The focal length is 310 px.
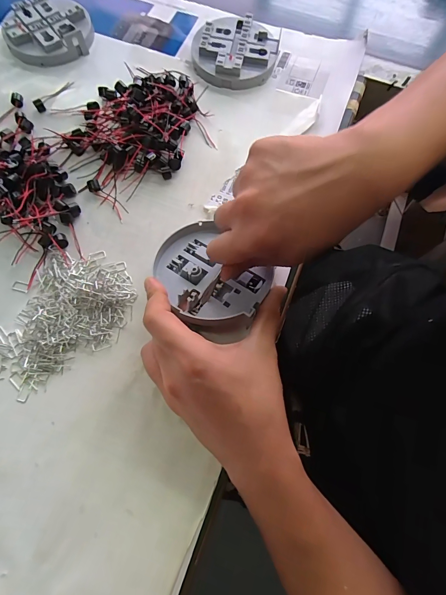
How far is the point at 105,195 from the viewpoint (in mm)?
323

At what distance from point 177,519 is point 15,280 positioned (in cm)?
25.1

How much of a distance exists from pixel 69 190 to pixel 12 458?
0.250 metres

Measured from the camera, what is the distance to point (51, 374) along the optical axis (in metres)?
0.271

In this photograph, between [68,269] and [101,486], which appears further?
[68,269]

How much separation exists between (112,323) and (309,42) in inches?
16.86

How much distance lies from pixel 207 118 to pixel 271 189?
206 millimetres

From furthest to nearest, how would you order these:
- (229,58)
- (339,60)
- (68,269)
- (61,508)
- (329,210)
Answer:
(339,60) → (229,58) → (68,269) → (61,508) → (329,210)

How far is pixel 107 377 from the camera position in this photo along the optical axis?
0.270 m

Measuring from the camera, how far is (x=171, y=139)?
343 millimetres

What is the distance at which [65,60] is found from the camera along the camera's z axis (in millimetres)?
376

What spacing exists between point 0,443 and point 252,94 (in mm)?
435

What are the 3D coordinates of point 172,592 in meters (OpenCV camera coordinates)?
(-0.036, 0.210, 0.226)

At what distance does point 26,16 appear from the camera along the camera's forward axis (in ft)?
1.217

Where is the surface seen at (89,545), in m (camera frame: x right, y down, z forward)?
(-0.098, 0.183, 0.234)

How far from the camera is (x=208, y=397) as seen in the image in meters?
0.209

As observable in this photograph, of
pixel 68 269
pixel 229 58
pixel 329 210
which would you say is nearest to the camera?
pixel 329 210

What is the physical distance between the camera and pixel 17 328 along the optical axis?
28.0 centimetres

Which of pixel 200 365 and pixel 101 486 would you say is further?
pixel 101 486

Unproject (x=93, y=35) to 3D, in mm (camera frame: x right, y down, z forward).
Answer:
(-166, -336, 395)

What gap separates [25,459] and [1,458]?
0.019 metres

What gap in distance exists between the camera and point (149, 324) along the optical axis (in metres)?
0.222
